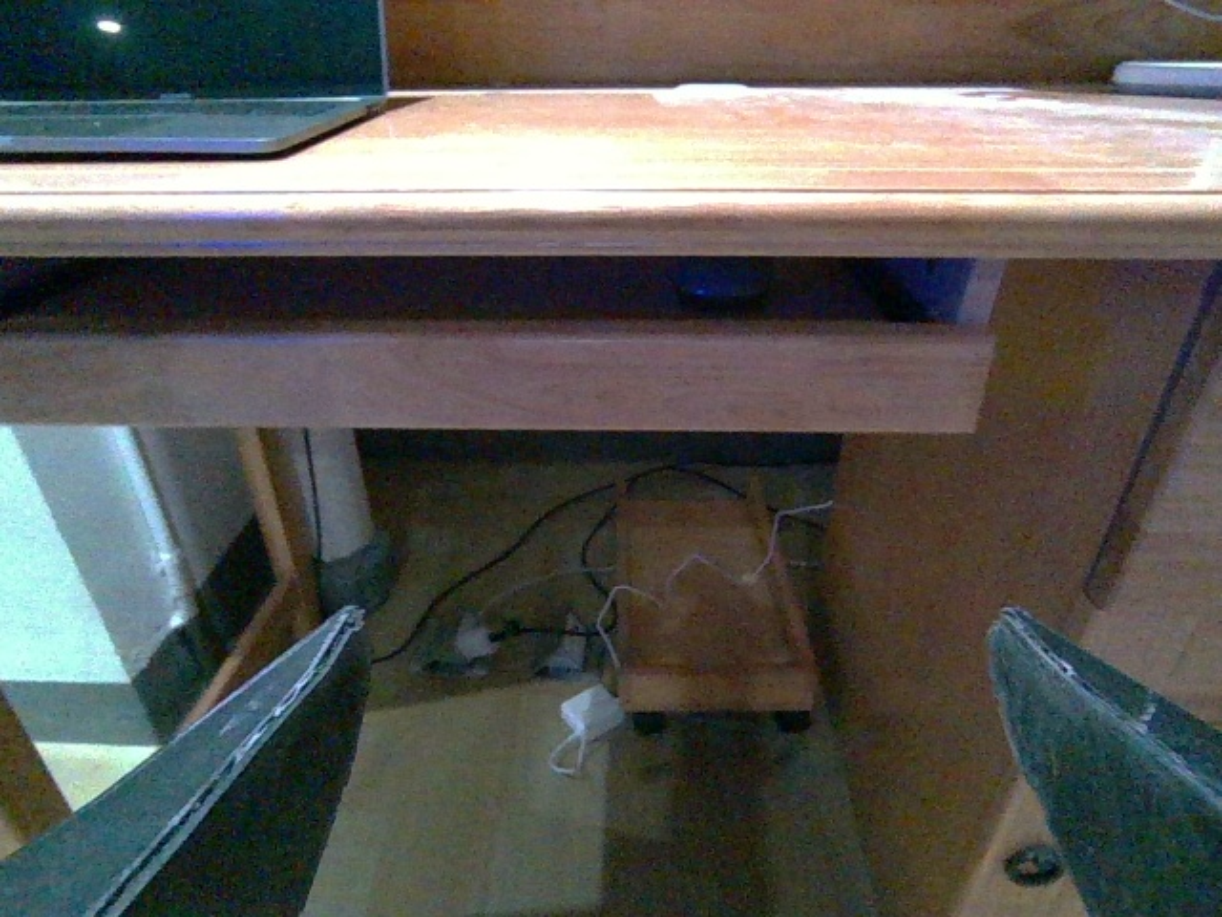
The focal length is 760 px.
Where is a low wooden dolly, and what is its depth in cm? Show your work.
Location: (707, 593)
Endpoints: (610, 598), (800, 600)
Span in the image = √((800 - 610)² + (600 - 598)²) = 190 px
Physical span ≈ 25.2 cm
Distance = focal length · physical span / span in the image = 760 · 25.2 / 190 = 100.8 cm
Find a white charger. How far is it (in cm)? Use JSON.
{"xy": [587, 715], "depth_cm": 96.3}
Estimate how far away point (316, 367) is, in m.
0.348
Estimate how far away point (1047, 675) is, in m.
0.089
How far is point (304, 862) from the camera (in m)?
0.084
